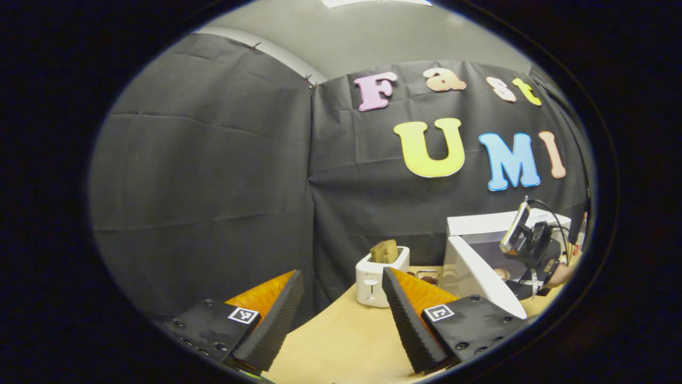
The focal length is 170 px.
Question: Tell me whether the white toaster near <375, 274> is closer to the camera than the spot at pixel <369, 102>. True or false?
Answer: True

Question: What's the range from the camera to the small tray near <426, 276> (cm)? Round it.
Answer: I'd say 44 cm.

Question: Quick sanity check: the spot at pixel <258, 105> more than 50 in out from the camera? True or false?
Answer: False

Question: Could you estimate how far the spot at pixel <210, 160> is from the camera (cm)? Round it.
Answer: Maybe 50 cm.

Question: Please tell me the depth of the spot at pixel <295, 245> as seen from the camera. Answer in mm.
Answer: Its depth is about 777 mm.

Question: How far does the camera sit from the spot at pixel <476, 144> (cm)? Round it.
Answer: I'd estimate 60 cm.

